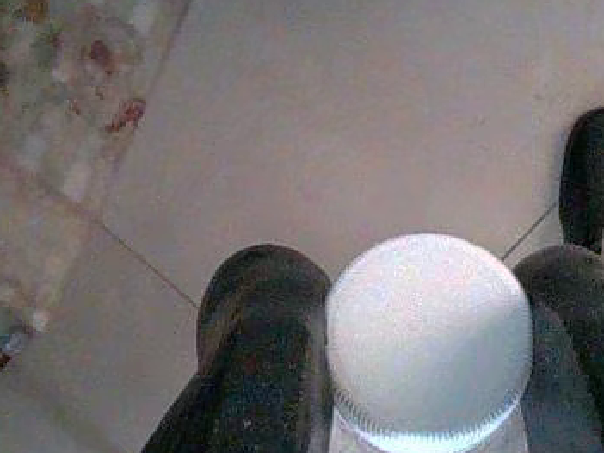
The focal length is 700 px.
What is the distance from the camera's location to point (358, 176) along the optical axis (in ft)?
2.063

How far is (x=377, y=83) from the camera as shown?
0.607 metres

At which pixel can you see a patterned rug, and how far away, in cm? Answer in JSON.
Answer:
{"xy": [6, 28], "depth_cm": 70.6}

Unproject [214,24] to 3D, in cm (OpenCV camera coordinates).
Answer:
(-7.8, -18.2, 64.3)

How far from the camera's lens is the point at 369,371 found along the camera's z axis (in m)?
0.083

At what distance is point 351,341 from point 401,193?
0.542 metres

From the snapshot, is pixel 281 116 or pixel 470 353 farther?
pixel 281 116

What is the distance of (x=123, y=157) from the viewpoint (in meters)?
0.701

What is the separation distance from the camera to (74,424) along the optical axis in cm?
78.2

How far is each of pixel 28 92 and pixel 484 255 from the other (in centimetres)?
70.3

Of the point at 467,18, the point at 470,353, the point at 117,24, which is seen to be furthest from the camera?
the point at 117,24

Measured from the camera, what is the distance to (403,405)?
0.268ft

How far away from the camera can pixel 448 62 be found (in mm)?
585

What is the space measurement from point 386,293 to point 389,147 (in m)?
0.537

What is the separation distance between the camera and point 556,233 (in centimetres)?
58.5

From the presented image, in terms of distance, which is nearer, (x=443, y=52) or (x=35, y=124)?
(x=443, y=52)

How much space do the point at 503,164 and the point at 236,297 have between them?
538mm

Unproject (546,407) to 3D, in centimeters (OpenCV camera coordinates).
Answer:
(2.9, 2.2, 8.0)

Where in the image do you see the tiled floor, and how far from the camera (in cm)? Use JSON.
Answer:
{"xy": [334, 64], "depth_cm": 61.6}
